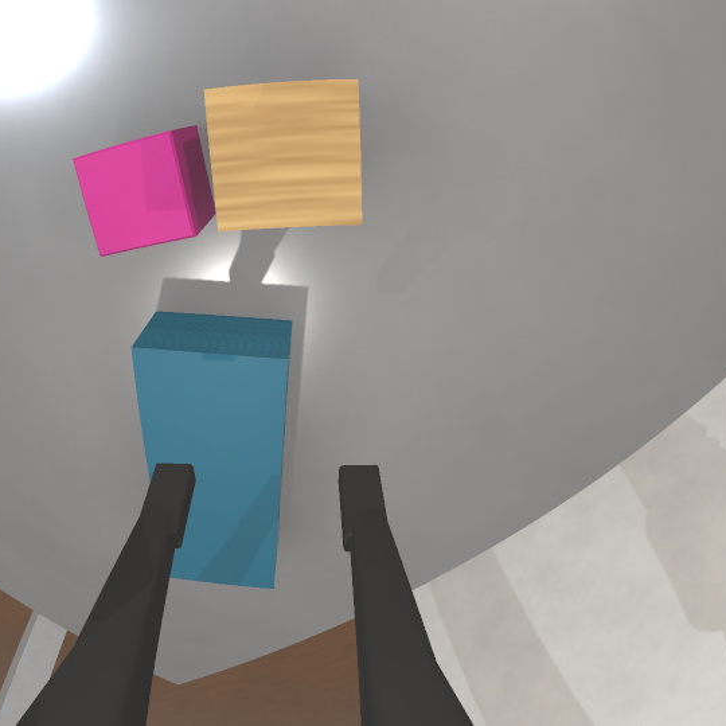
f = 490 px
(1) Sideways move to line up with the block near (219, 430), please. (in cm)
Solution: 1.9 centimetres left
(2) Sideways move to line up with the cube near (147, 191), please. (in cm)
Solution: 3.3 centimetres left
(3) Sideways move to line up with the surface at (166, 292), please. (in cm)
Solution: 4.0 centimetres left
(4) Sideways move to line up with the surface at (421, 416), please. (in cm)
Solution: 5.9 centimetres right
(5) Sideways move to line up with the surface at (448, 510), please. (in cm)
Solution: 8.1 centimetres right
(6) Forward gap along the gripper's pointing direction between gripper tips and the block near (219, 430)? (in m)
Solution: 0.037 metres
